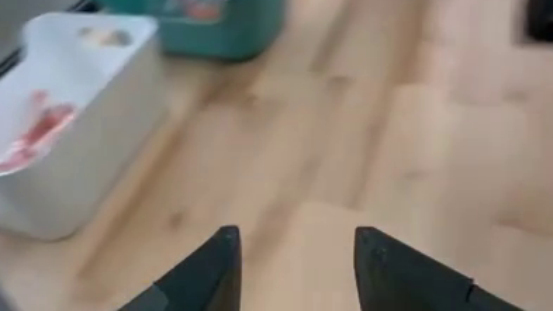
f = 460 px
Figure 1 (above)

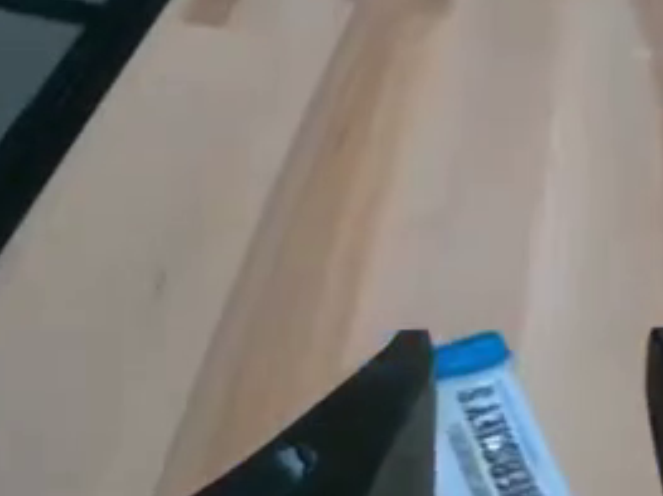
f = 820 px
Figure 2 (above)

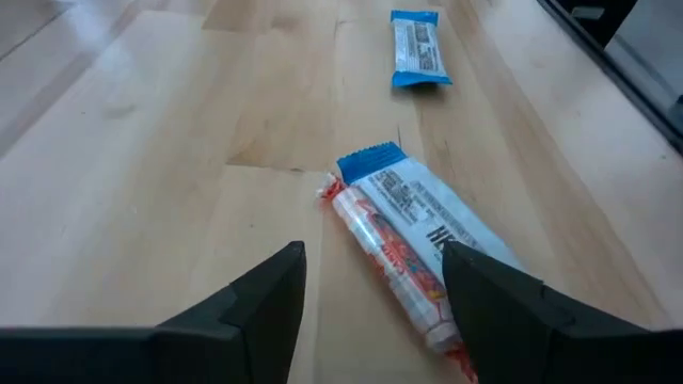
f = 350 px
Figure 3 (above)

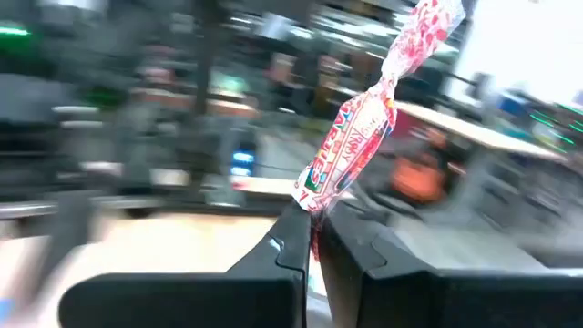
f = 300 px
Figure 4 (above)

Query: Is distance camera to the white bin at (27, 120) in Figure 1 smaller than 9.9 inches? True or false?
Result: False.
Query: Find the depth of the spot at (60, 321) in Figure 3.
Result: 3.9 inches.
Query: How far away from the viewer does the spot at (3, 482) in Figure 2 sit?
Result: I'd say 7.8 inches.
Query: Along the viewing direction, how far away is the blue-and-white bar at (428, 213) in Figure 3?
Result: 5.0 inches.
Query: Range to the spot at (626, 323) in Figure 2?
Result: Roughly 8.2 inches.
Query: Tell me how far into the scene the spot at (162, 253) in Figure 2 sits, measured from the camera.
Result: 9.2 inches.
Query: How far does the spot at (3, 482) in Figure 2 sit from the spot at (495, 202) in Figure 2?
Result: approx 5.5 inches
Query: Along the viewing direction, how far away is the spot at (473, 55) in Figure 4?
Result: It's about 146.0 inches away.
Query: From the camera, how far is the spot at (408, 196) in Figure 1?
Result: Approximately 13.1 inches.
